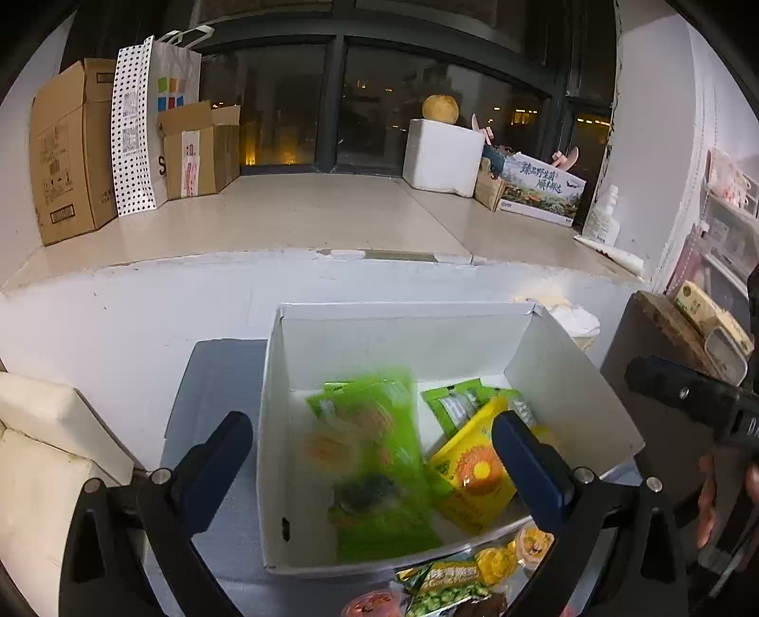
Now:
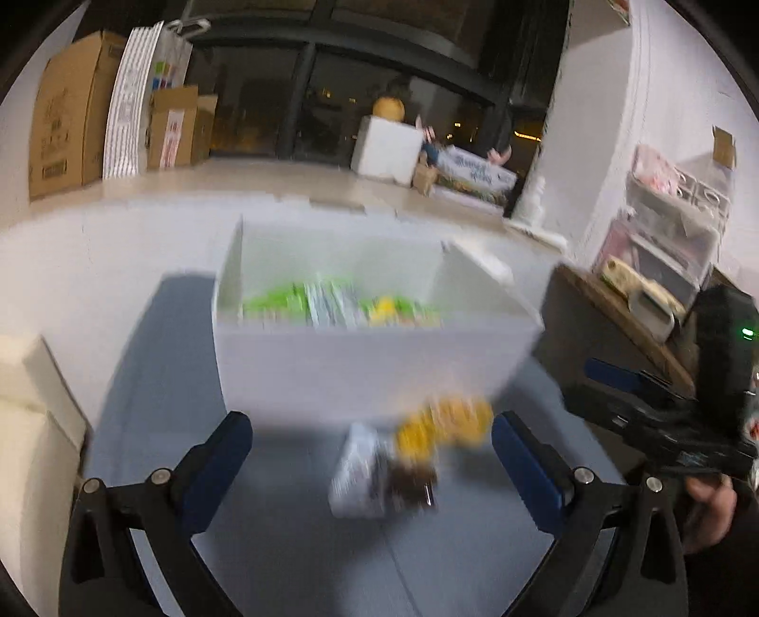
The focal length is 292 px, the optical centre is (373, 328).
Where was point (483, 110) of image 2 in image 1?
[540, 103]
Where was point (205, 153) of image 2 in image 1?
[234, 173]
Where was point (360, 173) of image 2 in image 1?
[416, 186]
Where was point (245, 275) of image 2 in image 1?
[291, 365]
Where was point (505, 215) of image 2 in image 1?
[576, 226]
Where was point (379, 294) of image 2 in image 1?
[453, 370]
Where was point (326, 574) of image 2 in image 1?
out of view
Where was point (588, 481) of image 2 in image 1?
on the gripper
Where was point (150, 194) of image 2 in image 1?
[163, 253]
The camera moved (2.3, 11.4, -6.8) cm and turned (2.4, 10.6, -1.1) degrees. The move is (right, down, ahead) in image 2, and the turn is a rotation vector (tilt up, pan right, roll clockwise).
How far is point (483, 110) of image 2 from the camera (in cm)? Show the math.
Same point in image 1: (540, 103)
Lens distortion: too large to triangulate
Depth: about 82.8 cm
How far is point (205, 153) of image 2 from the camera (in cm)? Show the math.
Same point in image 1: (234, 173)
Lens distortion: too large to triangulate
Depth: about 61.6 cm
